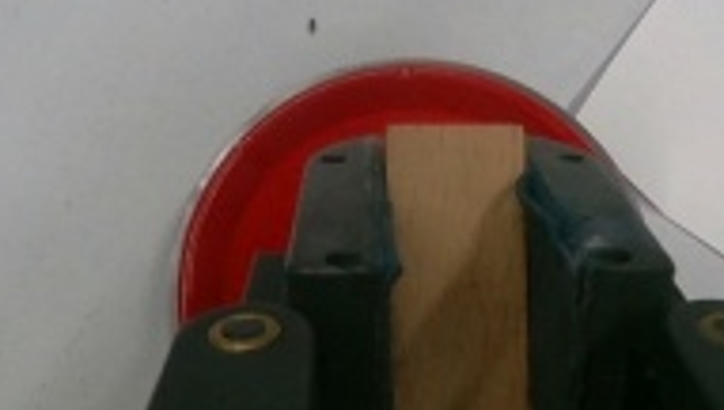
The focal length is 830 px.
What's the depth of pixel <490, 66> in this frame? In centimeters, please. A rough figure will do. Approximately 16cm
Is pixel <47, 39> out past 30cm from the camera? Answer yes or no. No
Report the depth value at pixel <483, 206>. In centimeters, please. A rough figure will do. Approximately 10cm
